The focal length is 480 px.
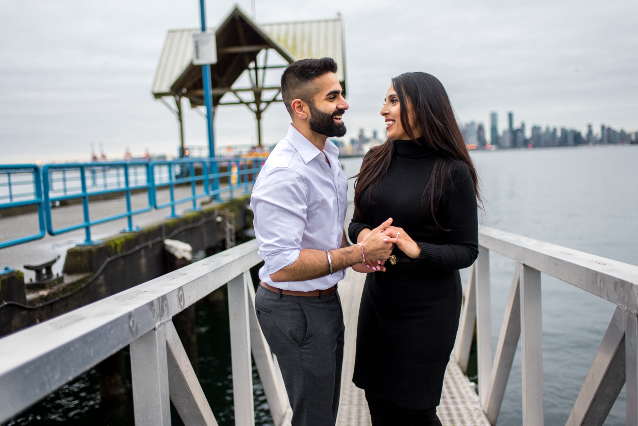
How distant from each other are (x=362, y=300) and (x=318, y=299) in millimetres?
484

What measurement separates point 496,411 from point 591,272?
1602 mm

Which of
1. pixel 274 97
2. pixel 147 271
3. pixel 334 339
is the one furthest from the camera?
pixel 274 97

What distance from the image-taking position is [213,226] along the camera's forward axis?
10019mm

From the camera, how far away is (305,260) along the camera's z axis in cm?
164

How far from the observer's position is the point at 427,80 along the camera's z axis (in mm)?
2044

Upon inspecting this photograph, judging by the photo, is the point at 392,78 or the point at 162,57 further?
the point at 162,57

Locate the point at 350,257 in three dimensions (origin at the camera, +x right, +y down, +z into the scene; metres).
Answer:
(0.12, 0.16, 1.76)

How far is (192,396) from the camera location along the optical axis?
5.19ft

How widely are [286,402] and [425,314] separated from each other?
1.47 meters

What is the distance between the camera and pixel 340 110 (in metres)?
1.88

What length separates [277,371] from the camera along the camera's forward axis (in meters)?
3.30

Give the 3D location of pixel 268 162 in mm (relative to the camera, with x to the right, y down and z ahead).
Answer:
(-187, -186, 1779)

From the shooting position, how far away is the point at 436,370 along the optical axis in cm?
202

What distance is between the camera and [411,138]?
81.7 inches

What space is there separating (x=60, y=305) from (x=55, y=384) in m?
4.35

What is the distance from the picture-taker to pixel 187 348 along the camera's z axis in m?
6.84

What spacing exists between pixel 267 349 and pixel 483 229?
1.49 m

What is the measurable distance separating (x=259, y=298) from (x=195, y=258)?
9499mm

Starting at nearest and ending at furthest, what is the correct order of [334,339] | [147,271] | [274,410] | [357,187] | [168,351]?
[168,351], [334,339], [357,187], [274,410], [147,271]

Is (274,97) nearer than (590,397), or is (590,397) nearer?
(590,397)

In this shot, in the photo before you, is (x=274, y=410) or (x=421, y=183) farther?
(x=274, y=410)

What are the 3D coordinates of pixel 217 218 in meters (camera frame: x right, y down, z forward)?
(-2.15, 0.11, 10.16)
